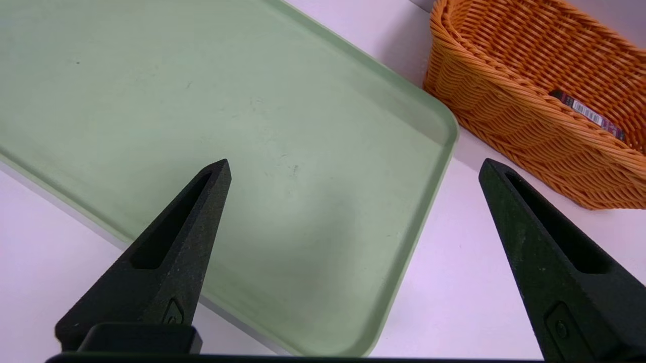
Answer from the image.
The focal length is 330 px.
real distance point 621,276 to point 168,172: 23.7cm
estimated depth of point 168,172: 22.8cm
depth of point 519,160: 33.3cm
